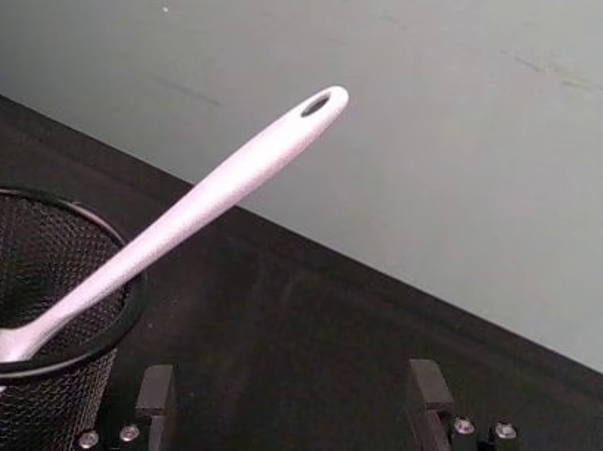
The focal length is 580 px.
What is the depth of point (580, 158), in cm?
64.5
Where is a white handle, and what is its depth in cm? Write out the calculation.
Pixel: (286, 137)
Endpoints: (39, 336), (345, 91)
Span in the image = sqrt((345 - 39)**2 + (336 - 91)**2) = 392 px
True span ~ 13.2 cm
Depth = focal length * true span / span in the image = 580 * 13.2 / 392 = 19.5 cm
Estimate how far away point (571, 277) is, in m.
0.698
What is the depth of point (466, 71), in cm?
65.1
